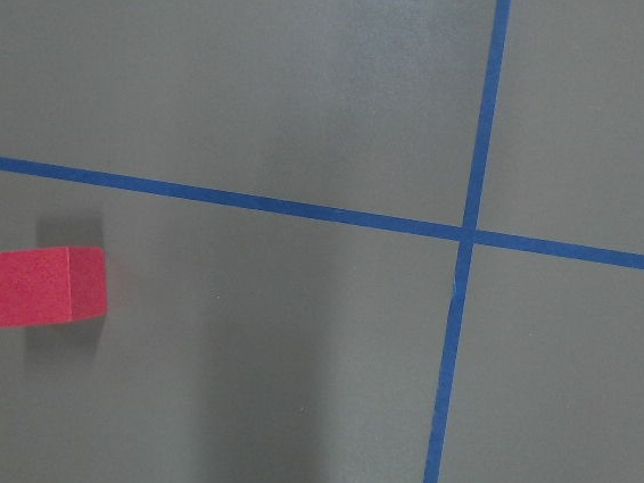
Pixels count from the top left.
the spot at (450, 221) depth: 37.6 centimetres
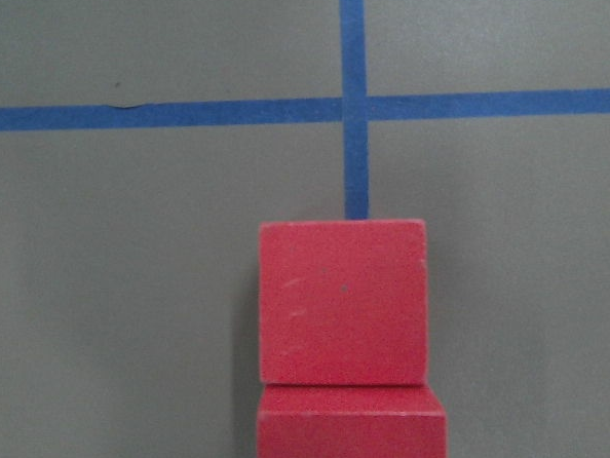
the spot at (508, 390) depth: 18.8 centimetres
